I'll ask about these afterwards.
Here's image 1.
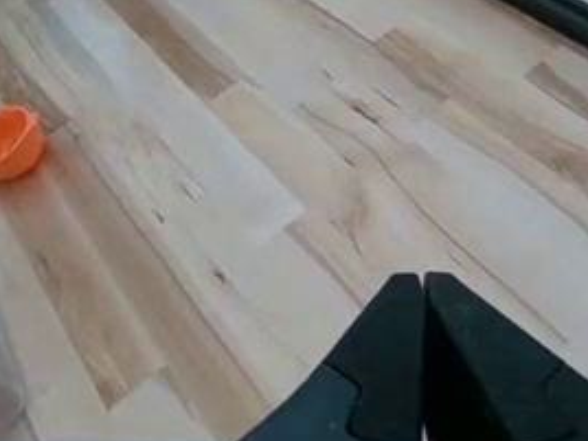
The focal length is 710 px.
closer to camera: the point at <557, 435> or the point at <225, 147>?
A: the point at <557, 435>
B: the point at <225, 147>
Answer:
A
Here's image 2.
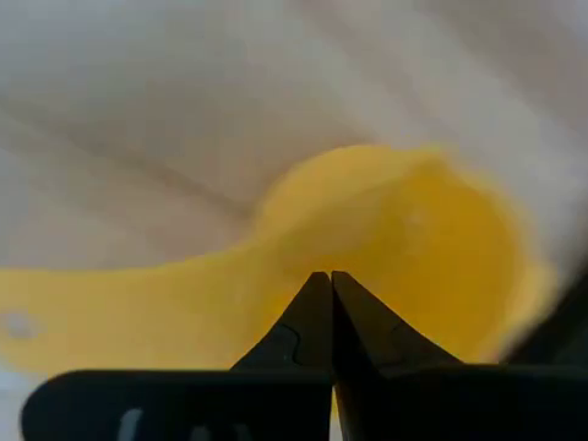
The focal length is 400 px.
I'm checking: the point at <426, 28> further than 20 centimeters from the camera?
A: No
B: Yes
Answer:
A
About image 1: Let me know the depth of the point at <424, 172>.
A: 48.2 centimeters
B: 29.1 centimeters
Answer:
A
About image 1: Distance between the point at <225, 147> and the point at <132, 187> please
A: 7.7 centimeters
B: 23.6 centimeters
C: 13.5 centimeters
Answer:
A
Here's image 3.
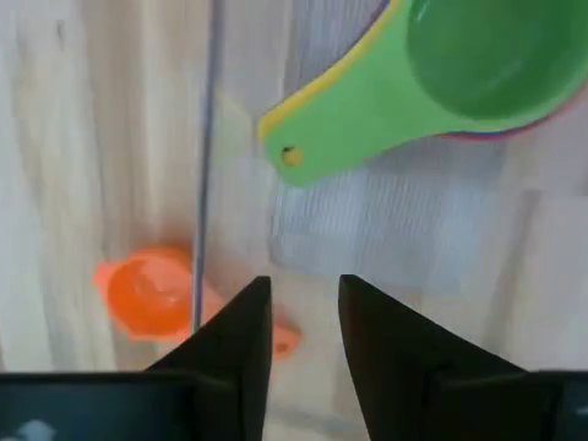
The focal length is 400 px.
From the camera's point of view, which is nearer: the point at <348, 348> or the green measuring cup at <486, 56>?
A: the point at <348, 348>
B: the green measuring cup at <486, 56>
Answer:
A
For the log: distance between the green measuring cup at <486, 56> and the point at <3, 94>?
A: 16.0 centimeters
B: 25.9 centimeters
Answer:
B
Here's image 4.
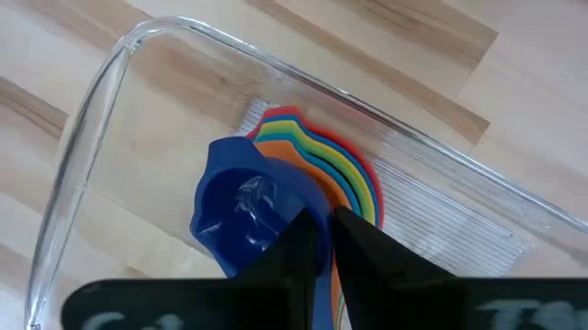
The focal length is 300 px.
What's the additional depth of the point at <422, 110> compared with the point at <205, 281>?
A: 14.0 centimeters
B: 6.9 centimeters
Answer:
A
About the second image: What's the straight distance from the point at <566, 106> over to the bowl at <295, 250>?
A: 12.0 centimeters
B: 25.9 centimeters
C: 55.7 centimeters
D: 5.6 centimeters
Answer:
A
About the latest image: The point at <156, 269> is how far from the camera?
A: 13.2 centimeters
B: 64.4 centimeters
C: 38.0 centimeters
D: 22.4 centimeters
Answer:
D
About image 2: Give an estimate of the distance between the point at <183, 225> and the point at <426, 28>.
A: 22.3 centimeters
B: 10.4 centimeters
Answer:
B
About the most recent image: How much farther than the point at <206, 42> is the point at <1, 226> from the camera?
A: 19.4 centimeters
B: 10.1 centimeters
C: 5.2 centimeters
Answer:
C
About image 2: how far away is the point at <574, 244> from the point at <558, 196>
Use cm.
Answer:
3.2 centimeters
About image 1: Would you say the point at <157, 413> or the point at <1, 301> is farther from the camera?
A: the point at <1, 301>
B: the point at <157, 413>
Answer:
A
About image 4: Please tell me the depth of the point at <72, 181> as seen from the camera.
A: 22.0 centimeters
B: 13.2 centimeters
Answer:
A
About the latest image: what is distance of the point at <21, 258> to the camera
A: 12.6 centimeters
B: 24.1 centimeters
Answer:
B
